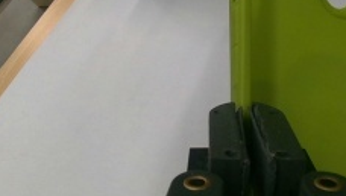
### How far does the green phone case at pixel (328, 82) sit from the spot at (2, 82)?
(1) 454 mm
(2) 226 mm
1

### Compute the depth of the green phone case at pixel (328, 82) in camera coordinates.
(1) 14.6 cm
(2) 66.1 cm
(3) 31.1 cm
1

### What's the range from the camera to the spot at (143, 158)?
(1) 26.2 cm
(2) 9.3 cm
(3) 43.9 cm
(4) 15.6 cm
1

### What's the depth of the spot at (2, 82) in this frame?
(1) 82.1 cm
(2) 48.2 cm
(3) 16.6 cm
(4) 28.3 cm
2

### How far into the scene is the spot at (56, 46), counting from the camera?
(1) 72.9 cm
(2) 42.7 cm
2

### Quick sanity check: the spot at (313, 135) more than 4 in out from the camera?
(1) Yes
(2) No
1

